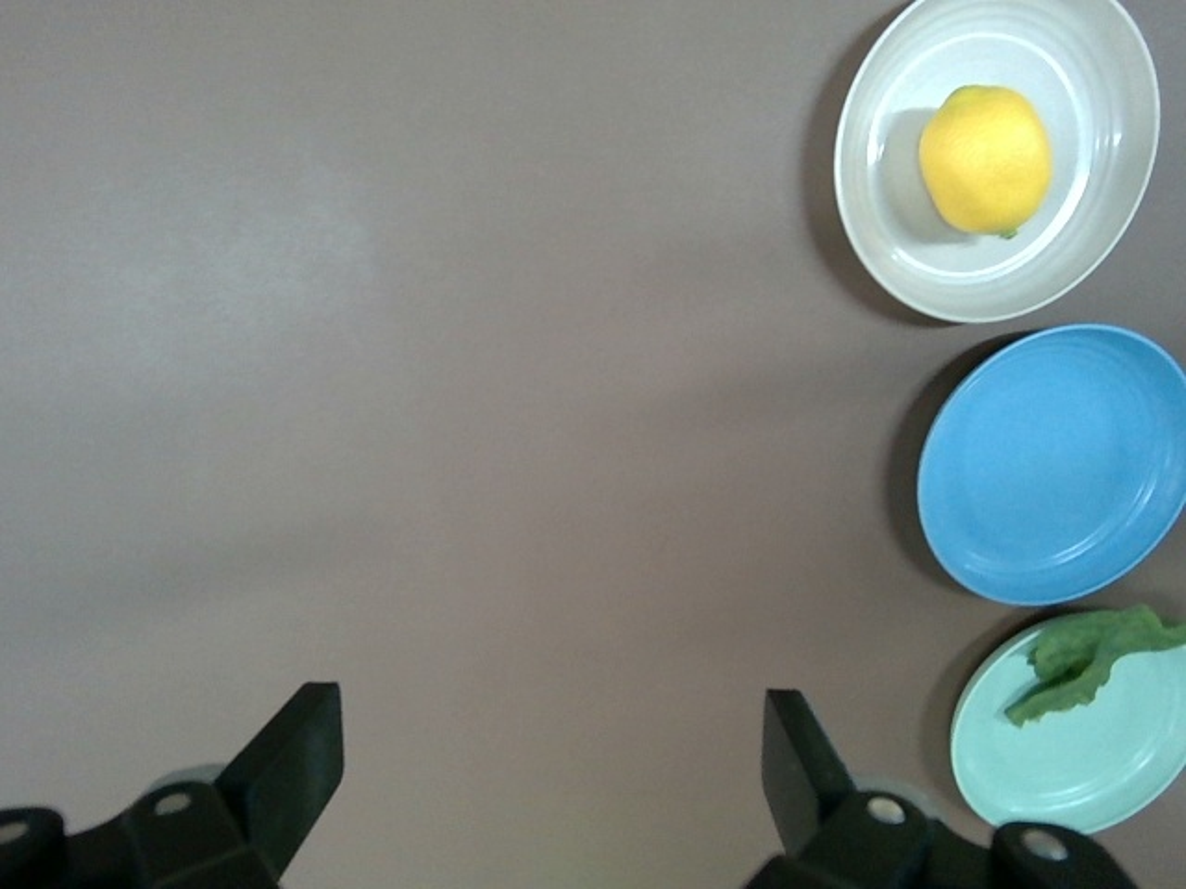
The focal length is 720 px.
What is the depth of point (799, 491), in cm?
49.7
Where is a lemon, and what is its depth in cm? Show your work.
Location: (984, 160)
Endpoints: (980, 234), (990, 88)
Span in the image = √((990 - 980)² + (234 - 88)²) = 146 px
Actual span ≈ 7.7 cm
Depth = focal length × actual span / span in the image = 720 × 7.7 / 146 = 38.0 cm
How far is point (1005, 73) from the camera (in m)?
0.429
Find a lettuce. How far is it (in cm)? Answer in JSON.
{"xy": [1094, 665], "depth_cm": 52.1}
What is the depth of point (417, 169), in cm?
42.3
